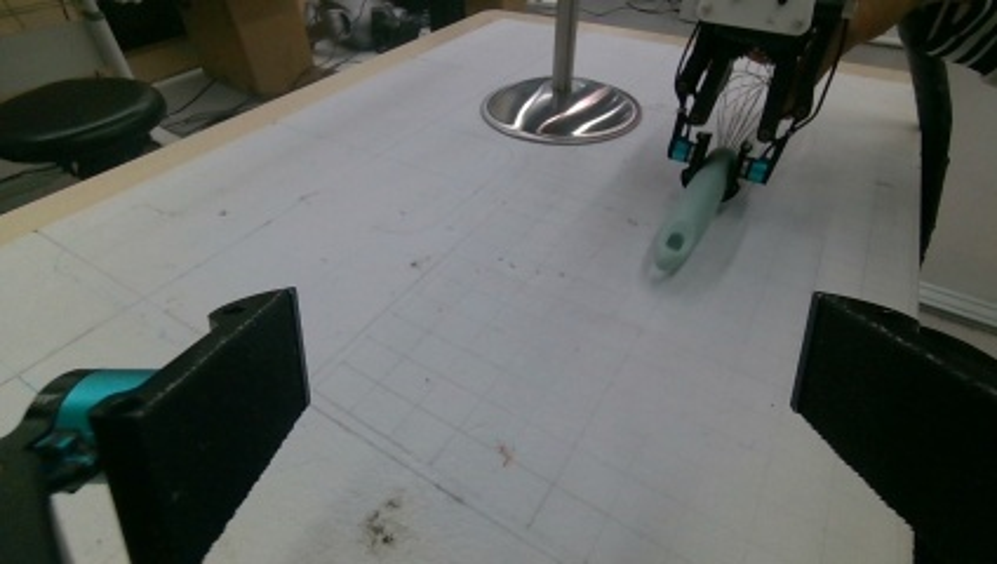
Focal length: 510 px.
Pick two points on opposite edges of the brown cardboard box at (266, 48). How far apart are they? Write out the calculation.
Physical size ≈ 48.0 cm
Edges: (196, 48), (309, 48)
Size in pixels = 309 − 196 = 113 px
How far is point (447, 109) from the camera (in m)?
0.49
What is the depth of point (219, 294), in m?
0.29
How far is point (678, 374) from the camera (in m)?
0.25
